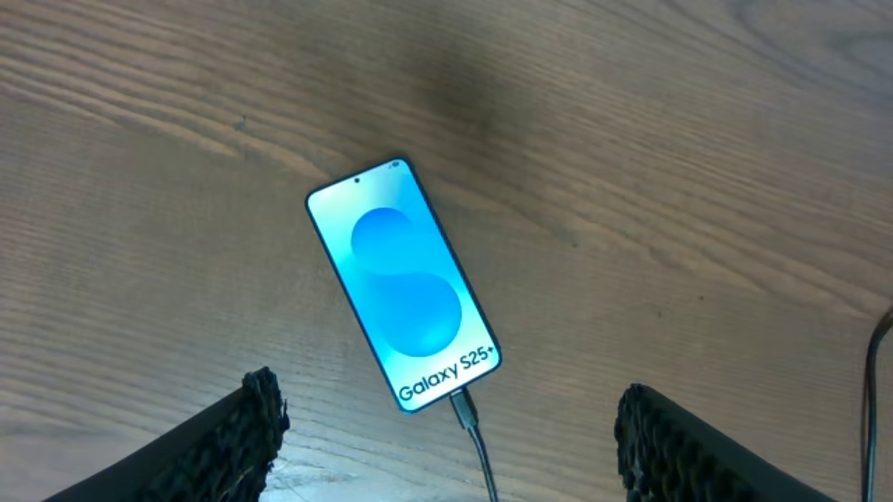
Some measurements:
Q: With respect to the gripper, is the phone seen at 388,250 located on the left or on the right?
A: Looks like left.
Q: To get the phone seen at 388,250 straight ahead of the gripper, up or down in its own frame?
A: Move down.
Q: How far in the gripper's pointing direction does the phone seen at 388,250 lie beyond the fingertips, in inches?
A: Around 7.9 inches forward.
